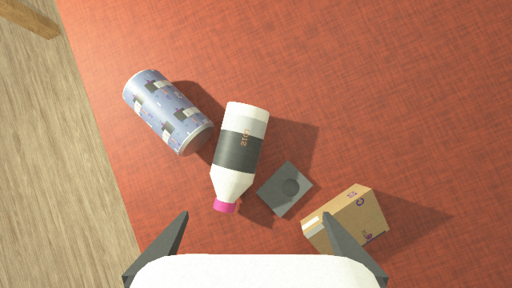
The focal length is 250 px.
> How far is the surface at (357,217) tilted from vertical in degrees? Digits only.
50
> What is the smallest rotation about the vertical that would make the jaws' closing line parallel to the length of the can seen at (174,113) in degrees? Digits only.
43
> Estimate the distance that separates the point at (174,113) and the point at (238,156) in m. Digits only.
0.10
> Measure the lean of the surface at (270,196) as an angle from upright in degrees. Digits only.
90
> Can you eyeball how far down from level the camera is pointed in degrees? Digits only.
82
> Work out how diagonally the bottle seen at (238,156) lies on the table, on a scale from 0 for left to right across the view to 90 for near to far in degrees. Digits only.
76
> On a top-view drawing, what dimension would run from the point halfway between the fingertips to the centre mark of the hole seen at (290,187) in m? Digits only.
0.03
